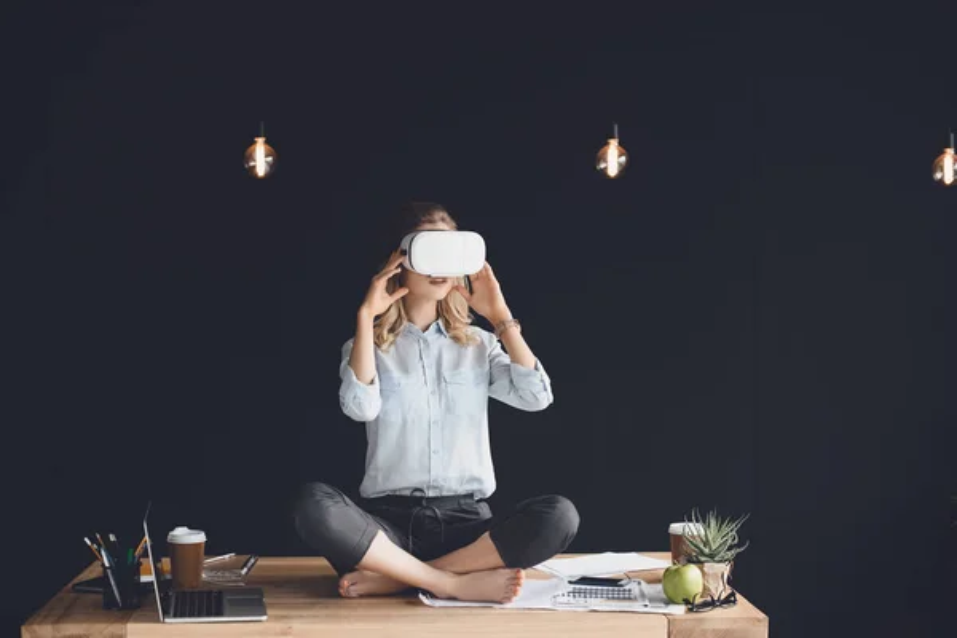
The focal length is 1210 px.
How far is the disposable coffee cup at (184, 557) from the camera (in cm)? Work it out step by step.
Edge pixels: (184, 526), (184, 589)
True span across the line of sight ≈ 17.2 cm
Span in pixels = 589 - 526 = 63 px
Distance = focal length × true span / span in pixels = 1210 × 17.2 / 63 = 330.3 cm
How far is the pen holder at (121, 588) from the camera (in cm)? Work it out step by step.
Edge pixels: (121, 561), (121, 609)
True span across the line of sight ≈ 12.5 cm
Span in pixels = 609 - 561 = 48 px
Distance = focal length × true span / span in pixels = 1210 × 12.5 / 48 = 315.1 cm
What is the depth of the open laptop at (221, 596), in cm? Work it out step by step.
Edge pixels: (142, 527), (267, 616)
True span across the line of sight ≈ 39.0 cm
Span in pixels = √((267 - 142)² + (616 - 527)²) = 153 px
Distance = focal length × true span / span in pixels = 1210 × 39.0 / 153 = 308.4 cm
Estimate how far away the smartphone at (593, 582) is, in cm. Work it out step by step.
Edge pixels: (568, 581), (625, 582)
True span across the line of sight ≈ 15.7 cm
Span in pixels = √((625 - 568)² + (582 - 581)²) = 57 px
Distance = focal length × true span / span in pixels = 1210 × 15.7 / 57 = 333.3 cm
